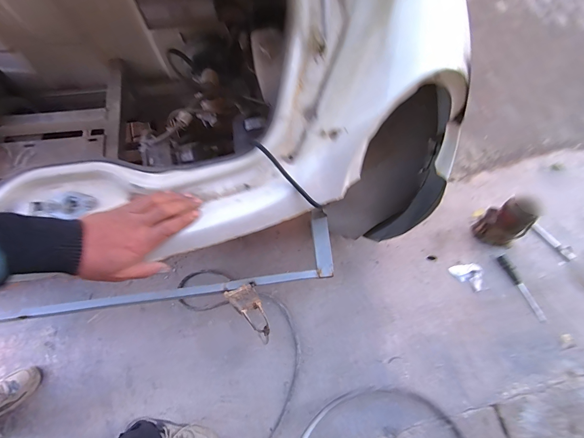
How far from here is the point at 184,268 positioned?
3.969 feet

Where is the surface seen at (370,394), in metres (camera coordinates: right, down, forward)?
(0.243, 0.539, 0.944)

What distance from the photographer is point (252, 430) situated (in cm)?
92.1

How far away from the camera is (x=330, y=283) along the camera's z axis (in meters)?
1.138

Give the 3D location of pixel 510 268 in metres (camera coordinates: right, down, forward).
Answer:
(0.826, 0.187, 1.161)

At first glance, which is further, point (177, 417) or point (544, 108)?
point (544, 108)

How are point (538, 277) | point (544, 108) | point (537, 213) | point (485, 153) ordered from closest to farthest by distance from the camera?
1. point (537, 213)
2. point (538, 277)
3. point (485, 153)
4. point (544, 108)

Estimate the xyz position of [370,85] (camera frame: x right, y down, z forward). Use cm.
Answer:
(11.9, -20.1, 46.1)

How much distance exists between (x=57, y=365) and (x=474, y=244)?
5.205ft

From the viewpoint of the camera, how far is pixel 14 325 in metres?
1.128

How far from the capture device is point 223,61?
86.3 centimetres

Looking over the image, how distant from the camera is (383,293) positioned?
112.1 cm

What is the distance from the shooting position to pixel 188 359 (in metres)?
1.032

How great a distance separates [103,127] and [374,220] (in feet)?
2.812

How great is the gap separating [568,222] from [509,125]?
0.601m

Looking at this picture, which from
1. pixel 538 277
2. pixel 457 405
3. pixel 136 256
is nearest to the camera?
pixel 136 256

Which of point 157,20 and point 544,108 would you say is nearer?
point 157,20

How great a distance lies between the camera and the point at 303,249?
4.022ft

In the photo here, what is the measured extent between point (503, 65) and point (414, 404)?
173.1cm

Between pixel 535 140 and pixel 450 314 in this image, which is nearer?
pixel 450 314

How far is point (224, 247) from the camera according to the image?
124.0 centimetres

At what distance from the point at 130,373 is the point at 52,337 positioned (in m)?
0.333

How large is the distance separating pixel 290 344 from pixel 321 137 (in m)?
0.786
